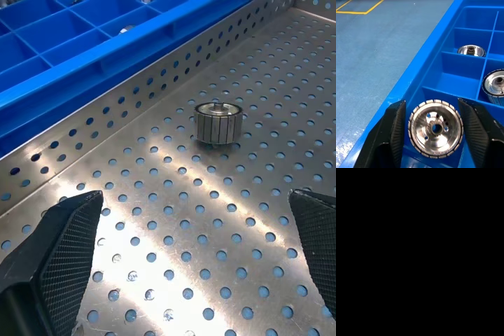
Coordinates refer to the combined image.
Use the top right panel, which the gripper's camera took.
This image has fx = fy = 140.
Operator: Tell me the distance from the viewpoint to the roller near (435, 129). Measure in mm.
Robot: Depth: 105 mm.
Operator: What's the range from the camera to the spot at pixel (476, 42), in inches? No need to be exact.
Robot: 8 in from the camera.
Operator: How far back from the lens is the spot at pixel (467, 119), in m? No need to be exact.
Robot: Its depth is about 0.09 m.
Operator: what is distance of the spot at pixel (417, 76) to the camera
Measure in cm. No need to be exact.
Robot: Roughly 13 cm from the viewpoint.
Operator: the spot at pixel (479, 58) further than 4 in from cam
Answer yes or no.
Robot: yes
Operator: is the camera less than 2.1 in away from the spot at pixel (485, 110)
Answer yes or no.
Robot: no
